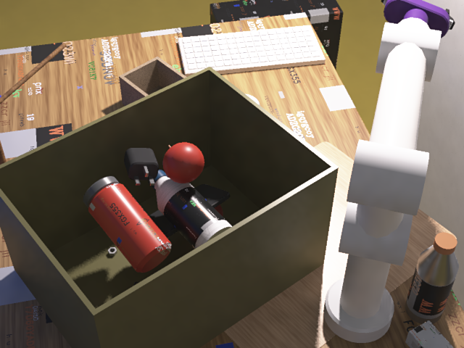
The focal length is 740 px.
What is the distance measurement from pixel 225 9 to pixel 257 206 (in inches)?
51.55

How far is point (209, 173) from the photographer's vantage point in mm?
1335

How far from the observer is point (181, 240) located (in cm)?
122.4

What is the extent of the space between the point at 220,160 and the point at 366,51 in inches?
73.09

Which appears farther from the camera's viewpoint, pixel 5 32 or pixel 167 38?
pixel 5 32

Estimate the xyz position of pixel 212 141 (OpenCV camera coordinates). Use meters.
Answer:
(-0.035, -0.057, 1.306)

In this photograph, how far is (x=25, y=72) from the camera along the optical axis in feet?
5.084

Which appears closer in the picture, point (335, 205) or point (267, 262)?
point (267, 262)

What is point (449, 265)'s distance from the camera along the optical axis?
1.028m

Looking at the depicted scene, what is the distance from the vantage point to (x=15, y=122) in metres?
1.438

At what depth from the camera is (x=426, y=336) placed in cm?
106.5

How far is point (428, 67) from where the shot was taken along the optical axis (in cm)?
110.7

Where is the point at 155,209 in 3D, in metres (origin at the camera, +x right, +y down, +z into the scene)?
(-0.132, 0.062, 1.272)

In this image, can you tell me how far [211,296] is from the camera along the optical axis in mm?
1018

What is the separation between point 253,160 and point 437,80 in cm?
66.0

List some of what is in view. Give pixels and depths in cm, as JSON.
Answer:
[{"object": "jar", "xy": [127, 224], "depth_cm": 105.0}, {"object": "plug", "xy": [141, 164], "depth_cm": 110.8}]

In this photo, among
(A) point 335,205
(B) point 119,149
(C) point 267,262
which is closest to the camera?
(C) point 267,262

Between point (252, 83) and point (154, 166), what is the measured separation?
475mm
